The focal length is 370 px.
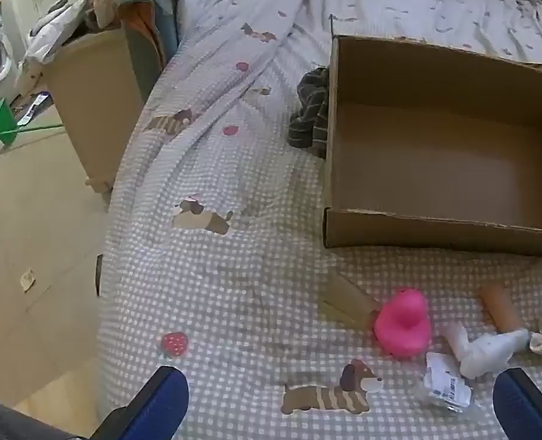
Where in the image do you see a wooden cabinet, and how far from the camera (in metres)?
(93, 108), 0.871 metres

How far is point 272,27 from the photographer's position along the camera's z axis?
2.264 feet

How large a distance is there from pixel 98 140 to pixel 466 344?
3.357 feet

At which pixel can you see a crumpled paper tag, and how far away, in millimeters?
(446, 384), 219 millimeters

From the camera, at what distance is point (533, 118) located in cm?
35.1

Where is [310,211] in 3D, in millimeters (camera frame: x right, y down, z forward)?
(40, -8, 369)

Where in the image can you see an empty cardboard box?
(464, 221)

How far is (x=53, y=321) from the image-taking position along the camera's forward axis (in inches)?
36.53

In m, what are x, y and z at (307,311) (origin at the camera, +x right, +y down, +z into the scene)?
(0.029, 0.074, 0.288)

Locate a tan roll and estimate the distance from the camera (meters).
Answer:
(502, 307), 0.258 meters

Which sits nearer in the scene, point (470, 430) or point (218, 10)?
point (470, 430)

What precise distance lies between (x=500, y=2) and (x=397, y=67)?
1312 mm

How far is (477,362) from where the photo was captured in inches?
8.61

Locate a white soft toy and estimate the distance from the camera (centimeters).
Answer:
(490,351), 21.6 centimeters

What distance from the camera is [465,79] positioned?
0.330 meters

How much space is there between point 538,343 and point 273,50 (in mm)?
640

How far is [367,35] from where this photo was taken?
71.7cm

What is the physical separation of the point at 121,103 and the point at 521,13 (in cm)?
140.0

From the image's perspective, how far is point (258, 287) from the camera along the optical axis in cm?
30.5

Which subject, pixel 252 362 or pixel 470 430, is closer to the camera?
pixel 470 430

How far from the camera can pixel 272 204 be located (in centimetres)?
38.8

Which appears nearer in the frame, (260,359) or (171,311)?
(260,359)

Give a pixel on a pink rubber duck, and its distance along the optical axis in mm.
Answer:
(402, 324), 250 mm
